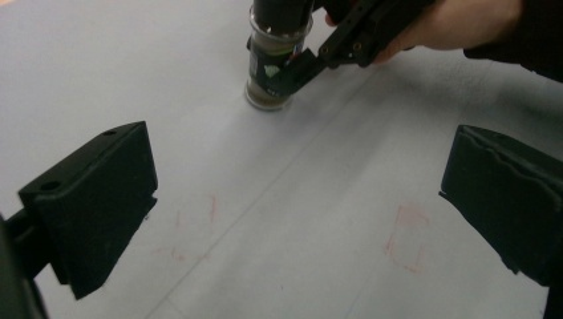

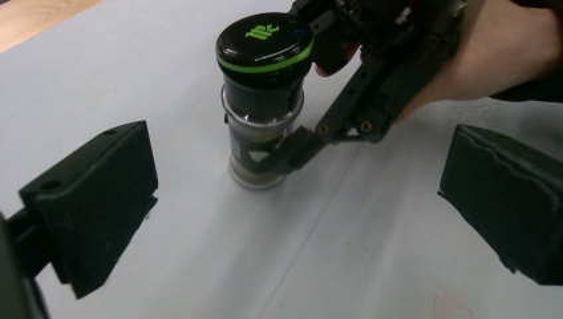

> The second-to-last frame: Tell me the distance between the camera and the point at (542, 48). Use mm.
About 211 mm.
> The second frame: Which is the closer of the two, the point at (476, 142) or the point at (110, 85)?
The point at (476, 142).
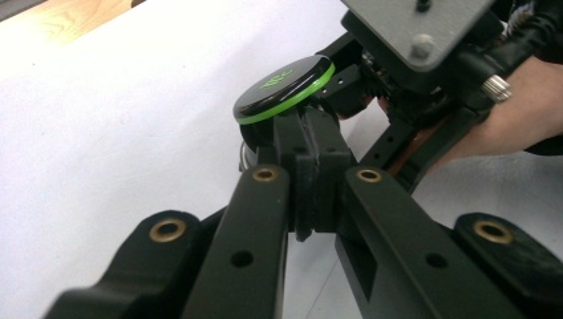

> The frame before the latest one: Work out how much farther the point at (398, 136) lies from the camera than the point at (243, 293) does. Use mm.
About 71 mm.
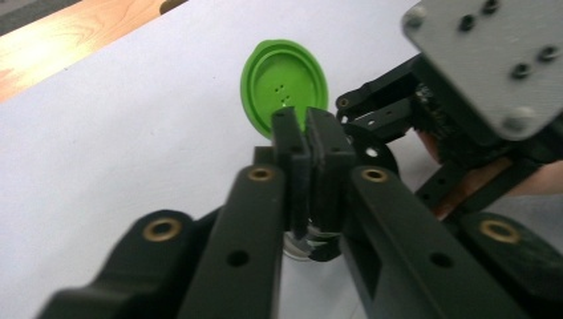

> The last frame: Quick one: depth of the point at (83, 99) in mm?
About 230 mm.
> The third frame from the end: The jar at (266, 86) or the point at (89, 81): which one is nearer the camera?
The jar at (266, 86).
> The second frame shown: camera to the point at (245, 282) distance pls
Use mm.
About 172 mm.
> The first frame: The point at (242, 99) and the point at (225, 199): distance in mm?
About 93 mm.
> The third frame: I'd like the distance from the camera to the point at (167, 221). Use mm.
About 67 mm.
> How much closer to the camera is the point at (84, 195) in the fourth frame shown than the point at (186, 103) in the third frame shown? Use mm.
48 mm.
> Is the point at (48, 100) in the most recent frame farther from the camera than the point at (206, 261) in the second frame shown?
Yes.
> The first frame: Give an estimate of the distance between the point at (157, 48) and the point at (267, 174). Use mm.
About 159 mm.
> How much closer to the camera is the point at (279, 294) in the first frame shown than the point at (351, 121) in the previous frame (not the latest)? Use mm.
77 mm.
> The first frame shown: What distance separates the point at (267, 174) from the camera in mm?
About 217 mm.
